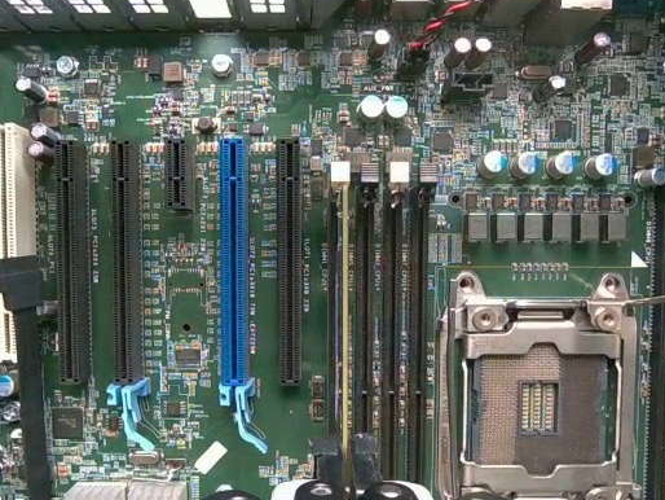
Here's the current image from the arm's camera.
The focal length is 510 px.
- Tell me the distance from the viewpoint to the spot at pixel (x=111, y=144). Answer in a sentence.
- I'd estimate 18.4 cm.
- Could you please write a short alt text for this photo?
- A top-down view of a green computer circuit board with expansion slots, memory slots and a processor socket.
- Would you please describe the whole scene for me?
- The photo looks down on a green circuit board crowded with small electronic components. Long vertical slots, mostly black with one bright blue, run across the left and middle, and a metal-framed socket sits at the lower right. Dark gripper tips reach in from the bottom edge, near the memory slots.
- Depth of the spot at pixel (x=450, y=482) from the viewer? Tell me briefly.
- Roughly 19.3 cm.
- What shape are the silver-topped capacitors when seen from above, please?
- Round, like small cylinders
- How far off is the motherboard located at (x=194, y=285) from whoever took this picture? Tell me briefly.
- 19.2 cm or so.
